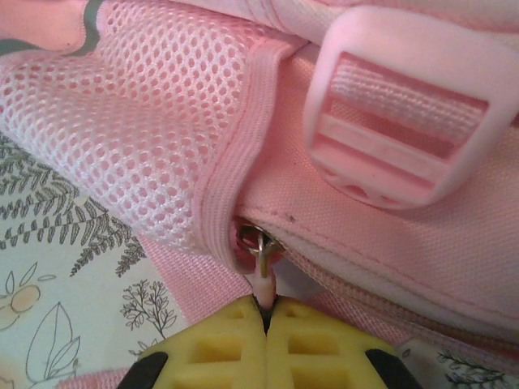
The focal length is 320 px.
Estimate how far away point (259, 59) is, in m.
0.076
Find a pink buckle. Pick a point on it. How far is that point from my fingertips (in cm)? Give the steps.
Where the fingertips would meet: pixel (265, 314), depth: about 9.3 cm
Pink buckle: pixel (405, 121), depth: about 5.6 cm
Forward = object depth - fingertip depth = 5.6 - 9.3 = -3.7 cm
Right of the fingertips: about 2.4 cm
Down from the fingertips: about -4.8 cm
Total distance = sqrt(forward^2 + right^2 + down^2) = sqrt((-3.7)^2 + 2.4^2 + (-4.8)^2) = 6.5 cm
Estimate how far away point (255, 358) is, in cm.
6.1
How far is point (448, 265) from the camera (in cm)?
7.1
